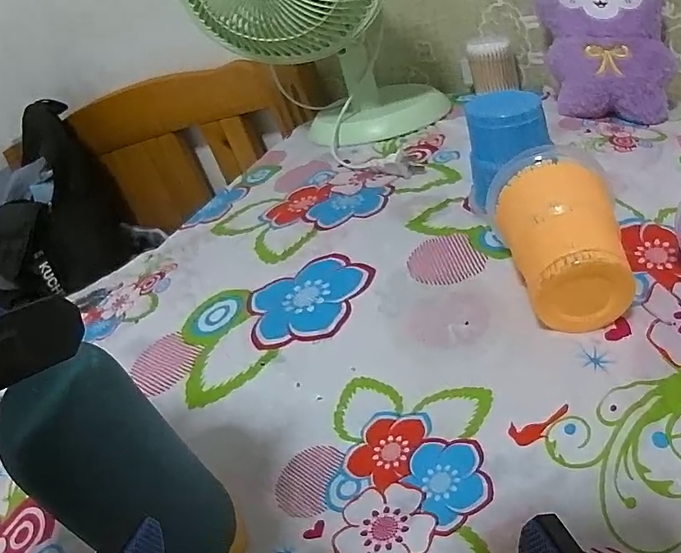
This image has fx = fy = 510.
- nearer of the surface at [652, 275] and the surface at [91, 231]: the surface at [652, 275]
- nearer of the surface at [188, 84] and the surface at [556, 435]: the surface at [556, 435]
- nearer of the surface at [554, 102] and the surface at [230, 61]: the surface at [554, 102]
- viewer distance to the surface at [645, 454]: 6.8 inches
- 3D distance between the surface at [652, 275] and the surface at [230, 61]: 27.7 inches
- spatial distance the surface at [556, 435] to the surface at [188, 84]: 30.5 inches
